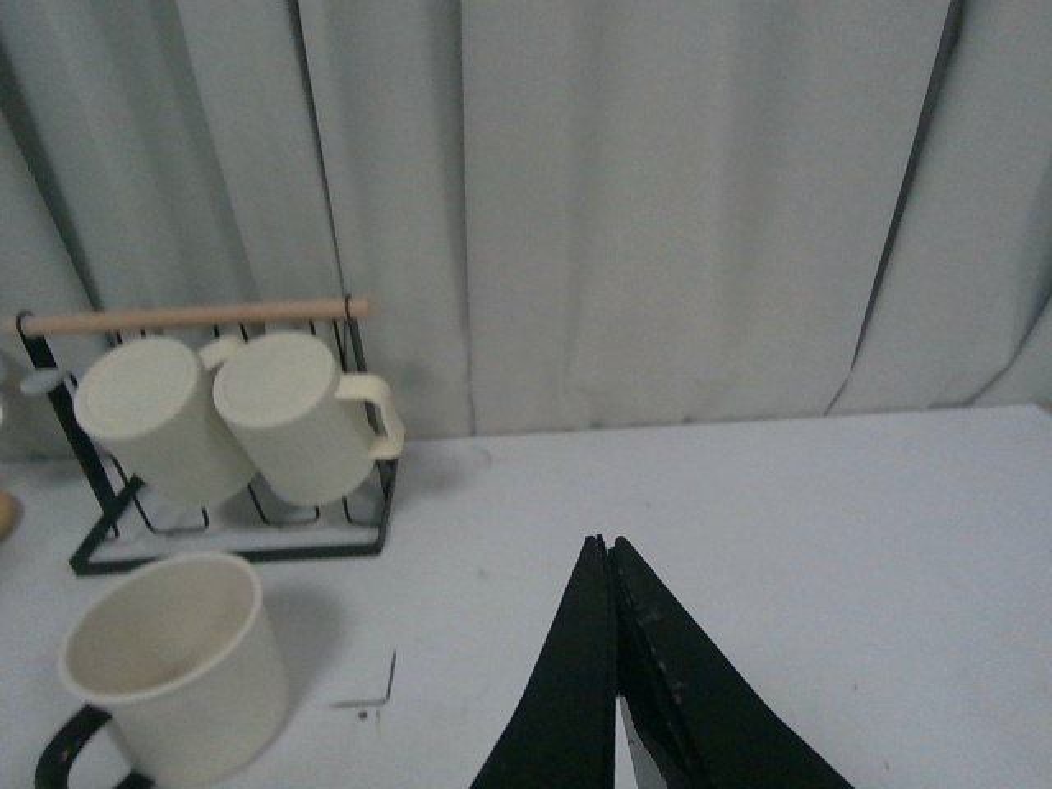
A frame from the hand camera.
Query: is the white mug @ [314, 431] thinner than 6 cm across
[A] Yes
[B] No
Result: [B] No
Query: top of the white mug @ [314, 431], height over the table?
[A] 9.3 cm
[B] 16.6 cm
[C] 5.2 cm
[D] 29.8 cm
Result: [B] 16.6 cm
